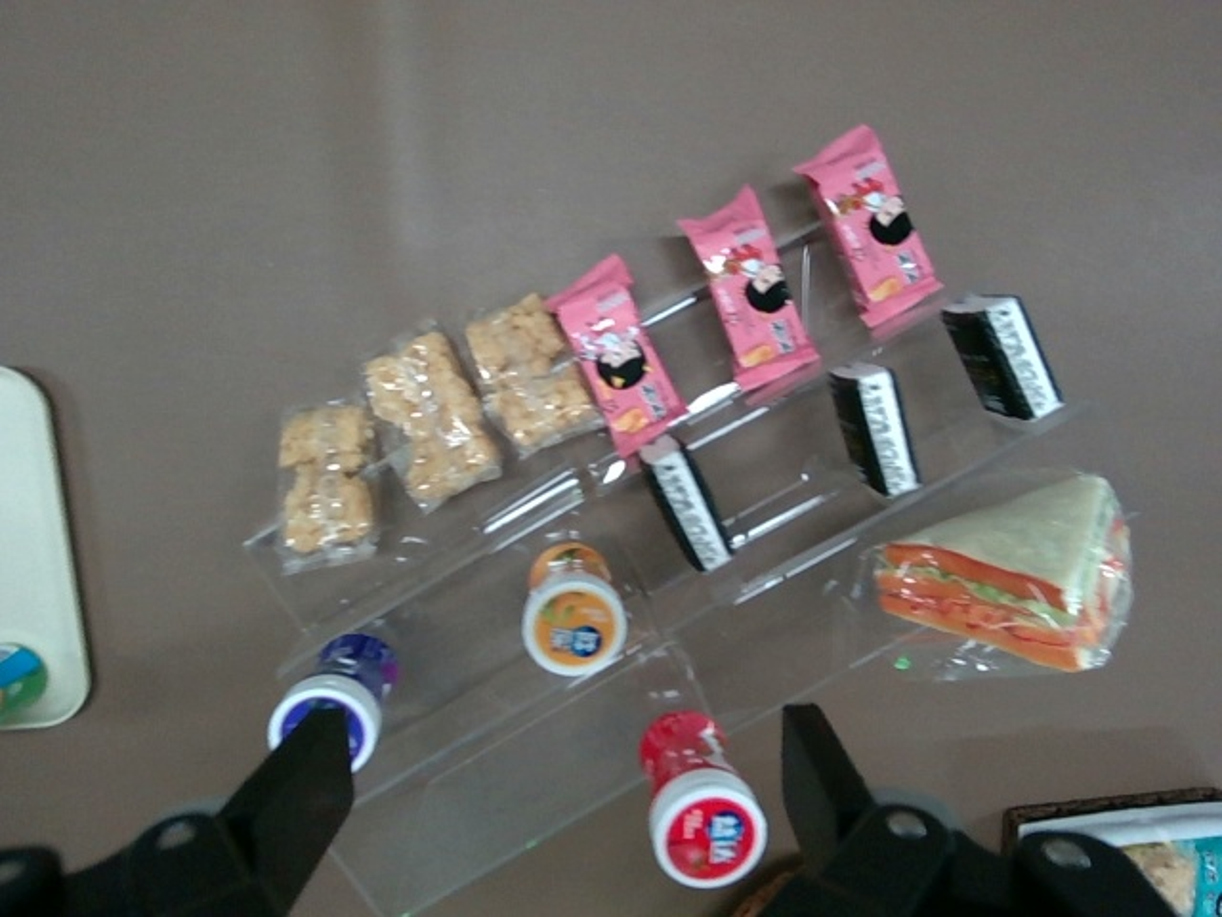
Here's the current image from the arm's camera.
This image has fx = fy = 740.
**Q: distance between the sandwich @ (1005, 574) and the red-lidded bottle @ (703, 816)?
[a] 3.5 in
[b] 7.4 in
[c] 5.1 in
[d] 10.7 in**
b

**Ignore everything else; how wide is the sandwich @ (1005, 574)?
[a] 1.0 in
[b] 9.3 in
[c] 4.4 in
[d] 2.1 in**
c

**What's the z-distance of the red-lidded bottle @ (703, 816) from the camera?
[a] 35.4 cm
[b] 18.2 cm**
a

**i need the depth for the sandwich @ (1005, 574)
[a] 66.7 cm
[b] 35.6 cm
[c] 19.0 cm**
b

